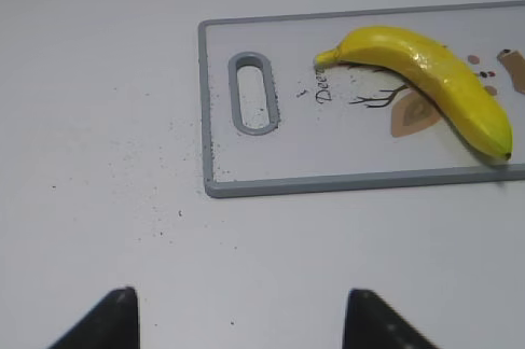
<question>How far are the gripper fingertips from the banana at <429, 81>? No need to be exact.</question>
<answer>40 cm</answer>
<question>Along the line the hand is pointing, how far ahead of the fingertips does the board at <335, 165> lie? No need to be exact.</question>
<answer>31 cm</answer>
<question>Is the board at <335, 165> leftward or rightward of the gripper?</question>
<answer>Right</answer>
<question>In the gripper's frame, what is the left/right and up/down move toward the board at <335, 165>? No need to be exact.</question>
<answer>8 cm right; 6 cm down</answer>
